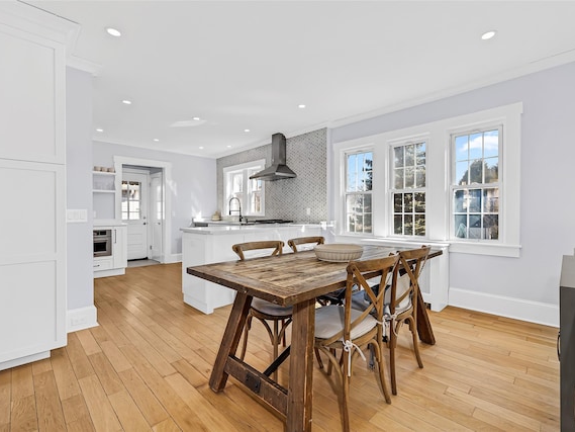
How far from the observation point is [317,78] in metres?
3.23

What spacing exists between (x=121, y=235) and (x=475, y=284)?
560 cm

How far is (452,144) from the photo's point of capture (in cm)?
351

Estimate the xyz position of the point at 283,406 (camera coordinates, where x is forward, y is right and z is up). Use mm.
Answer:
(1511, -19, -970)

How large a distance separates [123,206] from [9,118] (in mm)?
5124

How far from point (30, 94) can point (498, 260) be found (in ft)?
14.7

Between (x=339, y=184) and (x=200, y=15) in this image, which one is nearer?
(x=200, y=15)

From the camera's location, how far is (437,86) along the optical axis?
3360 mm

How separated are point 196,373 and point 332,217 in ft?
10.5

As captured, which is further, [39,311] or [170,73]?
[170,73]

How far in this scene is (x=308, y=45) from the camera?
259 centimetres

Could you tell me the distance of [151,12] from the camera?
2225mm

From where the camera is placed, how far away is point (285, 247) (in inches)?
163

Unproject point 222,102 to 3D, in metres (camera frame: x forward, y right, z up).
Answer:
(3.99, -0.86, 1.51)

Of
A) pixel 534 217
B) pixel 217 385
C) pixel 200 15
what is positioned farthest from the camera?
pixel 534 217

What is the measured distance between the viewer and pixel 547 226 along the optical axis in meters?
2.82

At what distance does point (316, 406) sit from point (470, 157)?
3128mm

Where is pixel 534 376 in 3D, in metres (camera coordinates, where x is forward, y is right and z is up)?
(1.97, 1.69, -1.10)

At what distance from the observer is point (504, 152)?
3067 millimetres

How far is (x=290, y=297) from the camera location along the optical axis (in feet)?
4.16

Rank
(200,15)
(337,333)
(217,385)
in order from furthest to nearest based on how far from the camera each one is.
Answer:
(200,15) > (217,385) > (337,333)

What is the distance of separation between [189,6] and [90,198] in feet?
6.58

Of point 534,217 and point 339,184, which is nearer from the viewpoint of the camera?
point 534,217
